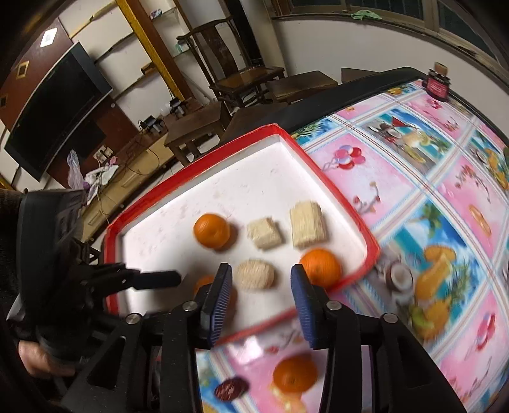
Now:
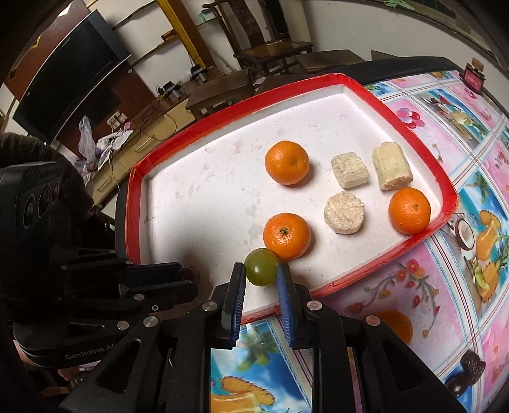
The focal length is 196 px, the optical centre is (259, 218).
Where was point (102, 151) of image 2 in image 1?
[90, 185]
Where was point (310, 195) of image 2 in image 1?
[233, 257]
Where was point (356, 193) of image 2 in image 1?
[270, 254]
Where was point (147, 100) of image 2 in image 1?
[131, 134]
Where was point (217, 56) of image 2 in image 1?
[195, 87]
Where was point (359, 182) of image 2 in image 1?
[273, 244]
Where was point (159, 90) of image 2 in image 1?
[141, 123]
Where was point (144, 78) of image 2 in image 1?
[127, 112]
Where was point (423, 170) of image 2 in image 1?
[347, 220]
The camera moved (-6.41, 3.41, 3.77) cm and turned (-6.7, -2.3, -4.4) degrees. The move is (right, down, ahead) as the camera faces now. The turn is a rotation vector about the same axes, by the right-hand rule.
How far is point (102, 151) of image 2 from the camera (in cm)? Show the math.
Match in image 1: (90, 185)
Lens distortion: too large to triangulate
Estimated depth ≈ 135.3 cm
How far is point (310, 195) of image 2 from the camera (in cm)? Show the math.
Match in image 1: (233, 257)
Lens distortion: small
With the camera's turn undone = (233, 257) rotated by (6.7, 2.3, 4.4) degrees = (239, 232)
Shift in x = 239 − 310 = -71 px
Pixels from centre = 239 − 259 = -20 px
Depth = (focal length × move right − pixels from centre × move ahead) / shift = (196 × (-6.41) − (-20) × 3.77) / (-71) = (-1256.36 − (-75.4)) / (-71) = -1180.96 / (-71) = 16.6 cm
